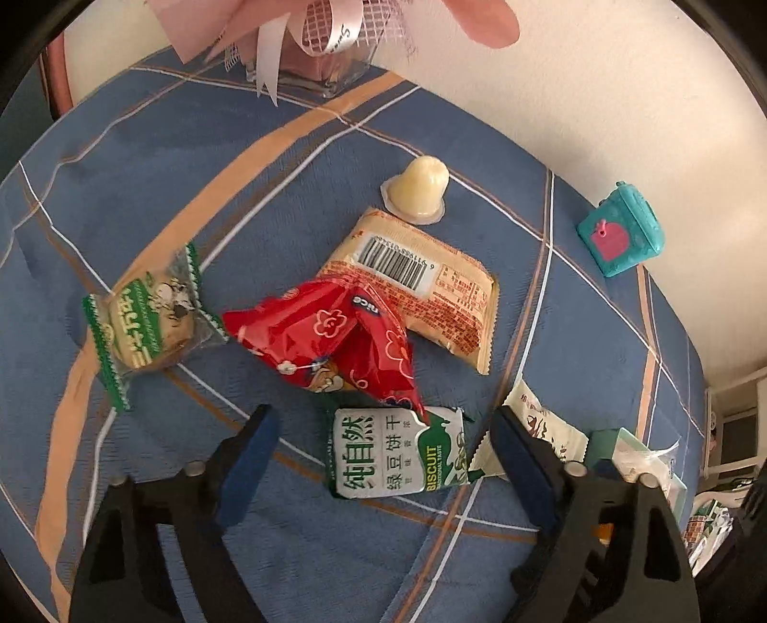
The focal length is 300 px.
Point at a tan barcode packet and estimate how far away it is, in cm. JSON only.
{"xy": [443, 293], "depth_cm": 14.1}
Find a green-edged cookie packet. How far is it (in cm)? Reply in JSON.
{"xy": [145, 327], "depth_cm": 10.5}
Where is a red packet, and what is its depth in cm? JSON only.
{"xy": [331, 334], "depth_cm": 10.3}
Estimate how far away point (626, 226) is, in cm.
20.7
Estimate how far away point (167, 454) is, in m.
0.107
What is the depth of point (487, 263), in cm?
19.8
